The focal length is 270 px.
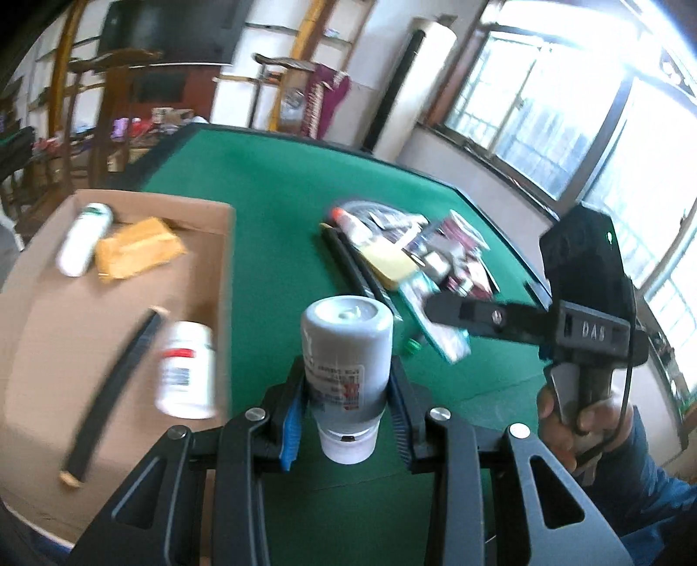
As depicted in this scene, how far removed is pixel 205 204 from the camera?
24.1 centimetres

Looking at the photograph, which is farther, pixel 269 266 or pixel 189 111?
pixel 189 111

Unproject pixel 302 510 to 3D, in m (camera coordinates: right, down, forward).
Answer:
(-0.029, 0.137, 0.126)

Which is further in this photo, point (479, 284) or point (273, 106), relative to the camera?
point (273, 106)

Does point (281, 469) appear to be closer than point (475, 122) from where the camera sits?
Yes

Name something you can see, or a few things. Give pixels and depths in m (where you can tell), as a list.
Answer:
- green table (283, 196): 0.381 m
- cardboard box (113, 348)
- grey bottle (346, 348): 0.087 m
- yellow packet (137, 253): 0.181 m
- white bottle (187, 370): 0.130 m
- white tube (83, 244)

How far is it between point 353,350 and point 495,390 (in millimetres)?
247

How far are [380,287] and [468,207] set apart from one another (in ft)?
1.997

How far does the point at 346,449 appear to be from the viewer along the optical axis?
0.356ft

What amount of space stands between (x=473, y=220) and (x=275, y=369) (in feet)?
2.123

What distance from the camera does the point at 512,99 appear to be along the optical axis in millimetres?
1248

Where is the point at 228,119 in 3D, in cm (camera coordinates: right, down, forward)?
(-96.7, -140.8, 168.4)

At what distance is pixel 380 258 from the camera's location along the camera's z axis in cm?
30.3

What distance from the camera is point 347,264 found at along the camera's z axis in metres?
0.293

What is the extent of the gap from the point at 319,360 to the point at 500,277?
1.559 feet

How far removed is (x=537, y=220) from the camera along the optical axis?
3.631 ft

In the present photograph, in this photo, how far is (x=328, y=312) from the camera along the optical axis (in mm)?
98

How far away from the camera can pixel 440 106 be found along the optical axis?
167.6 cm
